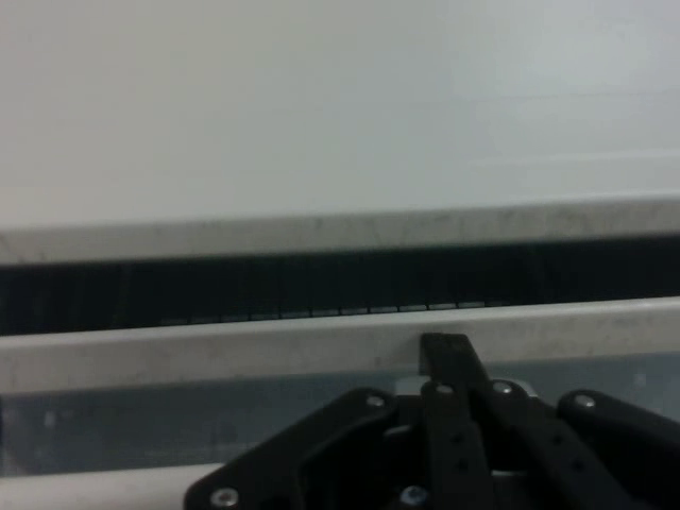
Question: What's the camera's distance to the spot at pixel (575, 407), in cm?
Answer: 13.1 centimeters.

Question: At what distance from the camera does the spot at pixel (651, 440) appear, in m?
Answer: 0.122 meters.

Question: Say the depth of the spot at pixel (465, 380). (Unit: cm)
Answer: 14.1 centimeters.

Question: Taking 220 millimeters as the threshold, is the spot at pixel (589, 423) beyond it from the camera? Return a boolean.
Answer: False

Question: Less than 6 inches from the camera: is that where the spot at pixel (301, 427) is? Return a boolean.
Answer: True

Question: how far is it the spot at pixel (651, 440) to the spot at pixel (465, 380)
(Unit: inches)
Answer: 1.5 inches.

